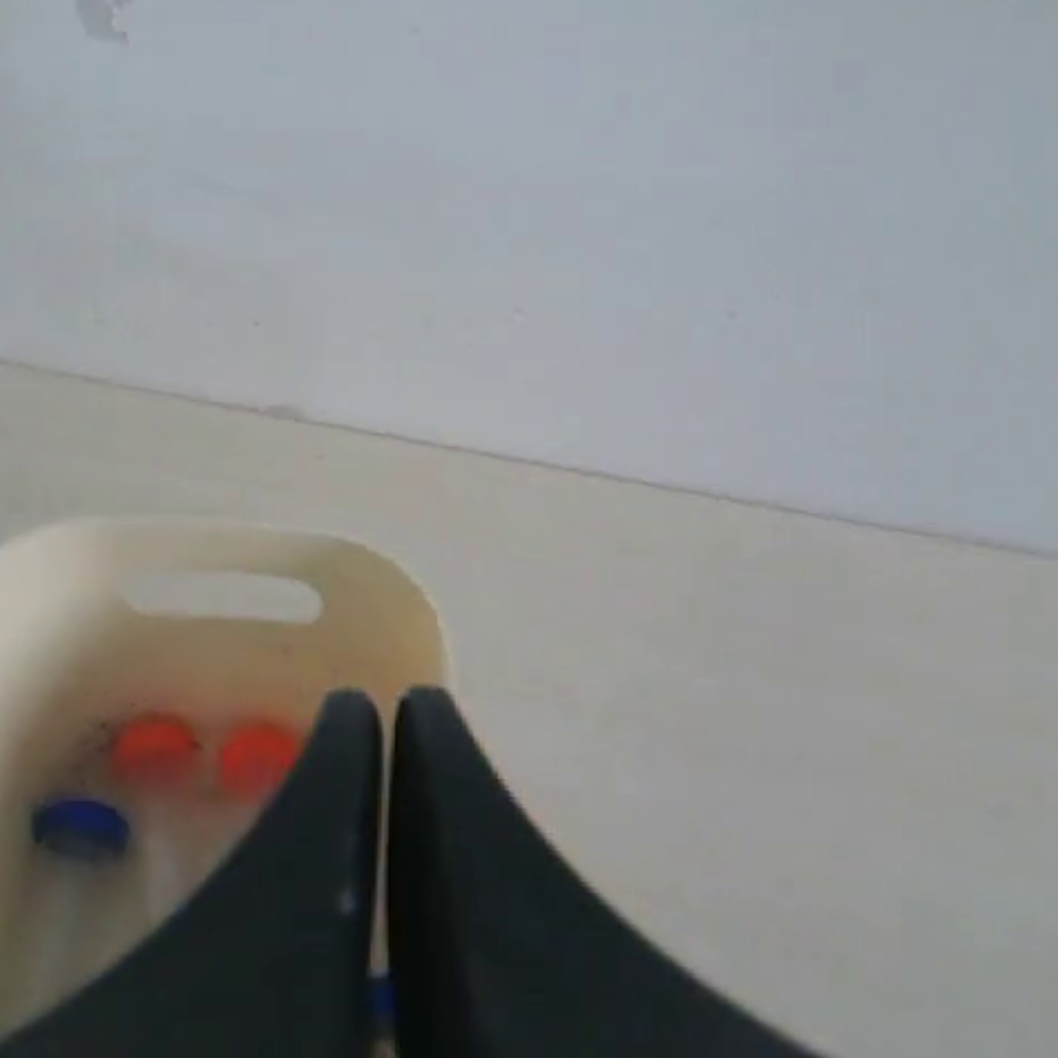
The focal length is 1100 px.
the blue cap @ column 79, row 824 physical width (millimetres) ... 27
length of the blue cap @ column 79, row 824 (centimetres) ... 3.9
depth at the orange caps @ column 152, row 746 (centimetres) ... 48.1
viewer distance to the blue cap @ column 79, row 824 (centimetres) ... 45.0
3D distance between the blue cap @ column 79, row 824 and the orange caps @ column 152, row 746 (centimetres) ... 4.5
